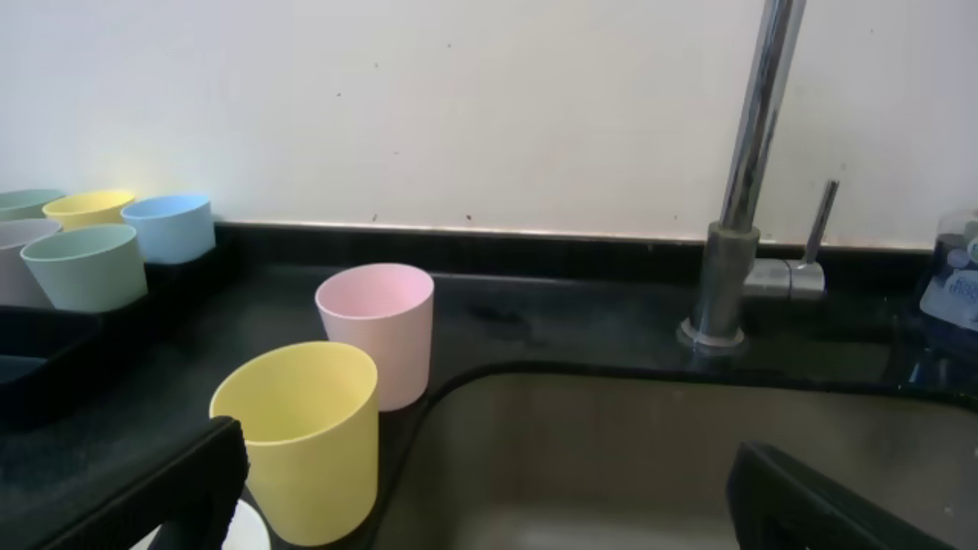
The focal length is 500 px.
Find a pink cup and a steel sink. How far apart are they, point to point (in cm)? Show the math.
Pink cup: at (376, 330), depth ≈ 30.2 cm
Steel sink: at (613, 457), depth ≈ 41.4 cm
Difference across the image ≈ 20.7 cm
Depth difference = 41.4 − 30.2 = 11.2 cm
Distance = √(difference across the image² + depth difference²) = √(20.7² + 11.2²) = 23.5 cm
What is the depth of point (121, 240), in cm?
42.7
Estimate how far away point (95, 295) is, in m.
0.40
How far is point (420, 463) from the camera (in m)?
0.33
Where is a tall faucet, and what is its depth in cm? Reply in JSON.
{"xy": [751, 168], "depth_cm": 35.3}
